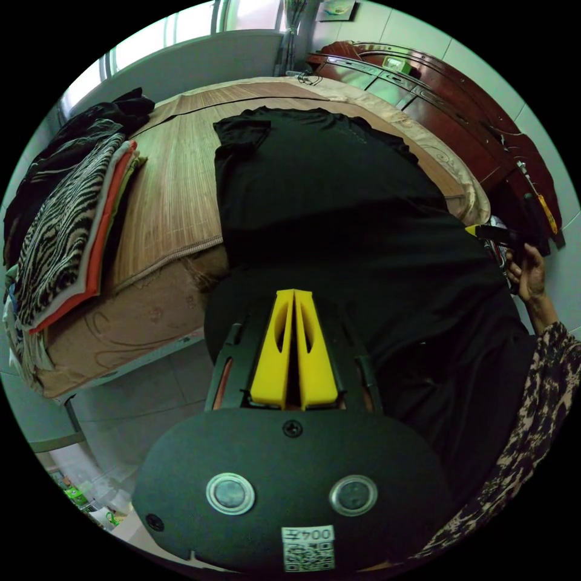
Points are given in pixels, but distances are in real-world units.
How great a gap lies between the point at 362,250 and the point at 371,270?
0.040 m

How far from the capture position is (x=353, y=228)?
0.899 ft

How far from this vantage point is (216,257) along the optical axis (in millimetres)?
228

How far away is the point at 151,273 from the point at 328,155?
42.2 cm

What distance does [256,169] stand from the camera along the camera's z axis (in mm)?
269

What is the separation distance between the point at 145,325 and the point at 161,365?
0.704 m

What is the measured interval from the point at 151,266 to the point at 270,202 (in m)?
0.206

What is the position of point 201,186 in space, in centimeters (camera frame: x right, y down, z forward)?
(-16.9, -20.3, 24.9)

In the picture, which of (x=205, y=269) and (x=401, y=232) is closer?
(x=205, y=269)

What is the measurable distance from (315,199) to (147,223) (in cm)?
29.3

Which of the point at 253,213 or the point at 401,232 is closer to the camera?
the point at 253,213

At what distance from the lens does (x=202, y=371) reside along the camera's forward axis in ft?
2.349

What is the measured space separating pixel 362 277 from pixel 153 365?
1.034 metres

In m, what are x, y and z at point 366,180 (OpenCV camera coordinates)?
(0.154, -0.243, 0.290)

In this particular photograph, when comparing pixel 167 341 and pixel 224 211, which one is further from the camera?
pixel 167 341

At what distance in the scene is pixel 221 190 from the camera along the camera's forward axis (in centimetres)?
23.1

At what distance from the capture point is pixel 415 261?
266mm

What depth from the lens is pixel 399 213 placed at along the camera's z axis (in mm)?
290

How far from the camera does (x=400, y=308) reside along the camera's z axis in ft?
0.771

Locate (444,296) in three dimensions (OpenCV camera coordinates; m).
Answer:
(0.282, 0.000, 0.243)

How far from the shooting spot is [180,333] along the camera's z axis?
0.298 meters

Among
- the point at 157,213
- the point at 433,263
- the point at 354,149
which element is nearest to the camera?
the point at 157,213

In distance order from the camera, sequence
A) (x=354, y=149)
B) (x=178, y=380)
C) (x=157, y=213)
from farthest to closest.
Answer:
(x=178, y=380), (x=354, y=149), (x=157, y=213)
